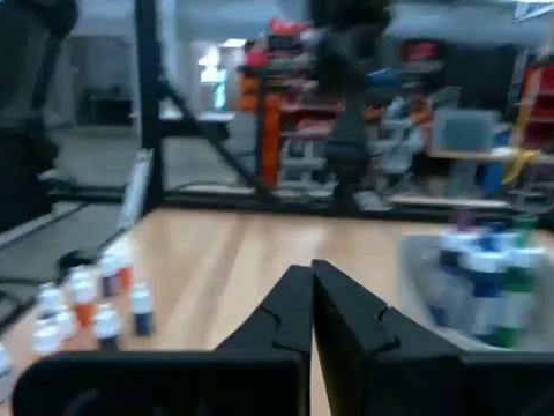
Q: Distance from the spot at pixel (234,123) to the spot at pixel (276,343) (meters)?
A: approx 2.813 m
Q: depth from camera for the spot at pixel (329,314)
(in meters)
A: Looks like 0.082 m.
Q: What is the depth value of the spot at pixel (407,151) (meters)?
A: 2.176 m, roughly.
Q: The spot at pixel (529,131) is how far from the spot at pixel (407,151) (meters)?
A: Just about 2.063 m.
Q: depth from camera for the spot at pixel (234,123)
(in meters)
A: That's 2.779 m.
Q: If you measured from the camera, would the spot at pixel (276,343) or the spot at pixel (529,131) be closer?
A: It's the spot at pixel (276,343).
